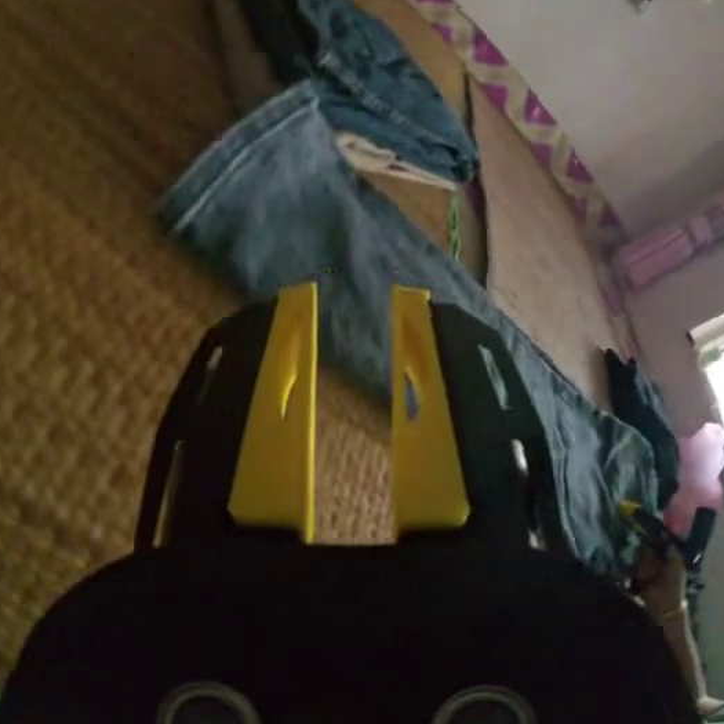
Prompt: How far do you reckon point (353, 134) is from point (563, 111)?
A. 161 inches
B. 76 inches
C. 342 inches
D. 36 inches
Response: B

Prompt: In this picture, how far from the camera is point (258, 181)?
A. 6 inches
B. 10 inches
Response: B

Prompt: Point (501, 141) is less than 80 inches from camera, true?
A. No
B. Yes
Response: B

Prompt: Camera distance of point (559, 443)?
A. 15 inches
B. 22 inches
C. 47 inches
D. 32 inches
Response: B

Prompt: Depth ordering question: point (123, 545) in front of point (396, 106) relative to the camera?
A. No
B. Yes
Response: B

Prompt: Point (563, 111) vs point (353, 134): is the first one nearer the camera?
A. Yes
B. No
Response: B

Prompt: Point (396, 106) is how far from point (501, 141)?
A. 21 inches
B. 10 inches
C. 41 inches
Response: C

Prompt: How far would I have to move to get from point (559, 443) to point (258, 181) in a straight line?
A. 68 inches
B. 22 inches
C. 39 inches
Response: B

